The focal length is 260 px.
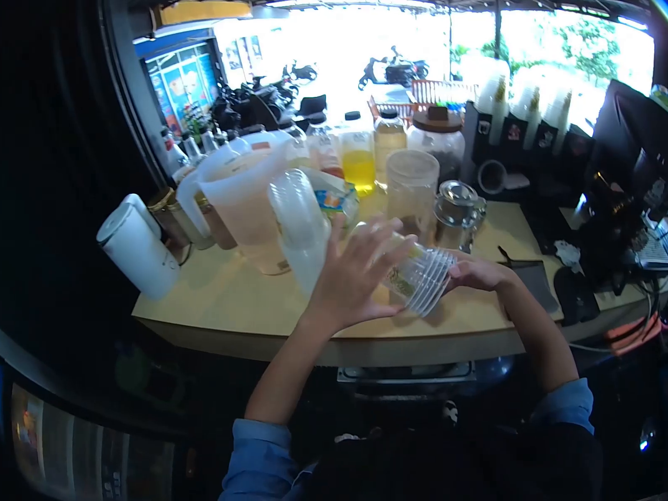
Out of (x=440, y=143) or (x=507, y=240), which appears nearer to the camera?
(x=507, y=240)

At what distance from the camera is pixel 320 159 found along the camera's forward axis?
0.679 metres

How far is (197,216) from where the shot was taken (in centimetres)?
43.7

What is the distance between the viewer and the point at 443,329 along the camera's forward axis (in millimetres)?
419

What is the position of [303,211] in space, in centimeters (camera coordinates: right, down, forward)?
(-4.5, -5.6, 37.0)

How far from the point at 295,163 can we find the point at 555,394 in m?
0.729

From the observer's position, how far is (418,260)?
29.4cm

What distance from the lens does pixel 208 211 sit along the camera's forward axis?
0.526 m

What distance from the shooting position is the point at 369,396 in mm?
1132

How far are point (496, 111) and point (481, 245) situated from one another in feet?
1.097

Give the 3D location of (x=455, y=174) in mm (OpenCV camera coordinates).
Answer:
(306, -198, 584)

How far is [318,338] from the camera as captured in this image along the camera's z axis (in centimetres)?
29.9

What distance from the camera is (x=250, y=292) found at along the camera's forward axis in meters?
0.508

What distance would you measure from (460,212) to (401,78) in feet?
22.341

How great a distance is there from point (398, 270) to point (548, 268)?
428 mm

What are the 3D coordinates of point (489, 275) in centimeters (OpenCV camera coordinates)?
(19.6, 3.1, 28.2)

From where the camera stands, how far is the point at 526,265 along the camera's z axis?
1.455 ft

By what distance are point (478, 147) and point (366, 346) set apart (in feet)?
1.774

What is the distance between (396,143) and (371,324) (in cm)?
40.9

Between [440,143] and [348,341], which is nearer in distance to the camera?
[348,341]

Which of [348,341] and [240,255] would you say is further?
[240,255]
